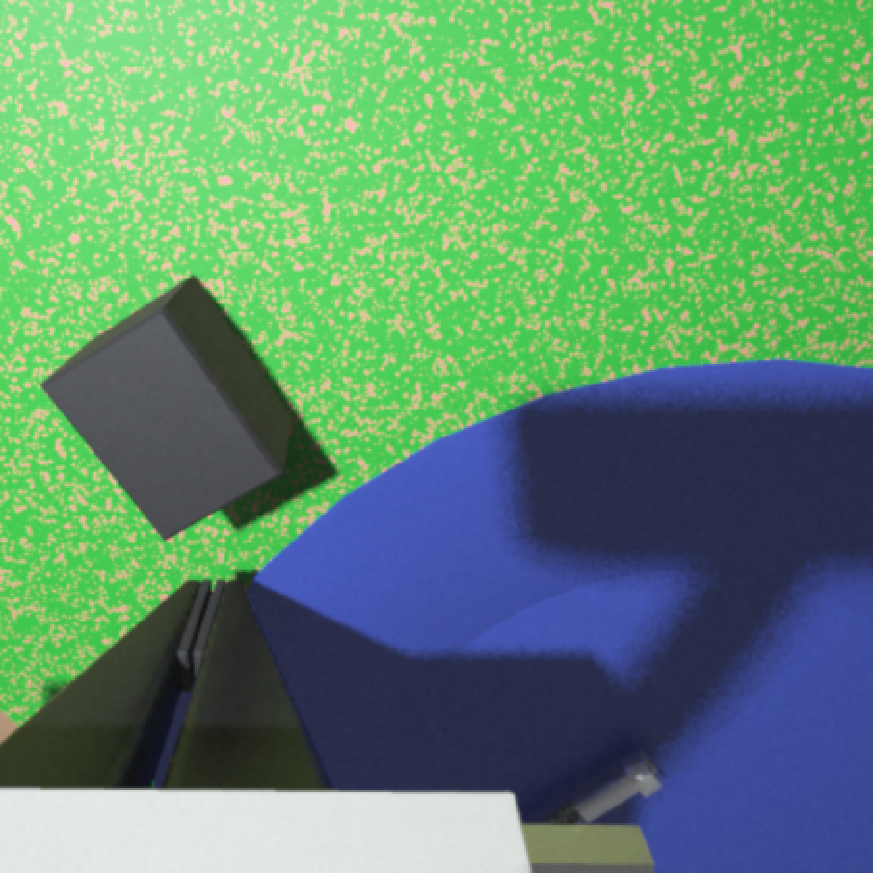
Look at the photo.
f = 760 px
| the bolt at 609,791 forward offset from the jaw tips along the gripper's pointing direction | 0.5 inches |
| in-plane offset from the gripper axis to the block at 174,409 | Left: 0.1 inches, up: 1.7 inches |
| lateral correction for the bolt at 609,791 | Right |
| tool tip to the plate at 656,615 along axis | 0.7 inches |
| wrist frame vert delta from the gripper axis to the bolt at 609,791 | Down: 2.4 inches |
| the plate at 656,615 side relative to gripper (left/right) | Right |
